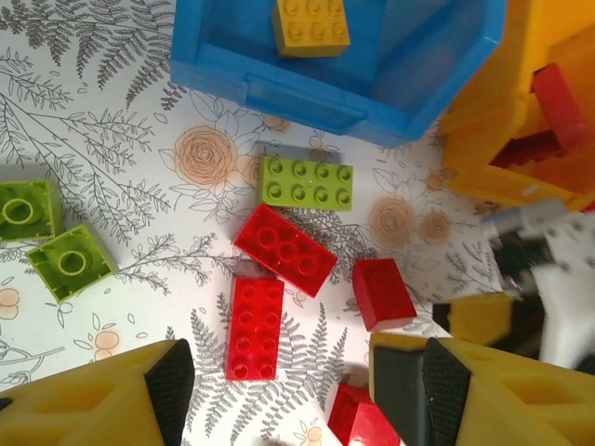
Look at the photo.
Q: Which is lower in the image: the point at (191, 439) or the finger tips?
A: The point at (191, 439).
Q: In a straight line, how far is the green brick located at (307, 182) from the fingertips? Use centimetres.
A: Roughly 16.0 cm.
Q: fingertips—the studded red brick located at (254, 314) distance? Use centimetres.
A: Roughly 13.9 cm.
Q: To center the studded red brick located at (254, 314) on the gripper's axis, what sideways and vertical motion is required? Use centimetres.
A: Left: 3.1 cm, down: 7.9 cm.
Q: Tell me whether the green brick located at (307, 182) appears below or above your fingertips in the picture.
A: Above.
